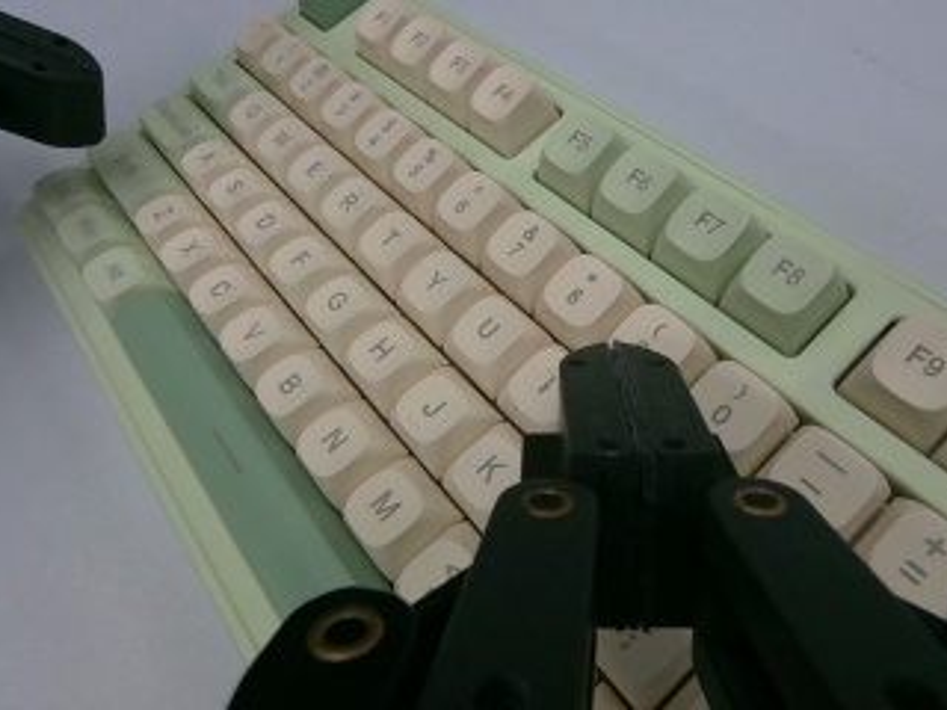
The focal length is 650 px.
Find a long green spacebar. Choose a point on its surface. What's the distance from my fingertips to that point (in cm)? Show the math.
Where the fingertips would meet: pixel (606, 392), depth ≈ 11.2 cm
Long green spacebar: pixel (300, 551), depth ≈ 12.0 cm
Ahead = object depth - fingertip depth = 12.0 - 11.2 = 0.8 cm
Right of the fingertips ≈ -5.7 cm
Down from the fingertips ≈ 3.1 cm
Distance = √(ahead² + right² + down²) = √(0.8² + (-5.7)² + 3.1²) = 6.5 cm
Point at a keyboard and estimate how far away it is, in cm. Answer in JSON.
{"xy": [374, 220], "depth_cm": 15.8}
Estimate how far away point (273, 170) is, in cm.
17.7
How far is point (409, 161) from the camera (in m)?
0.160
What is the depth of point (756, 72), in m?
0.204
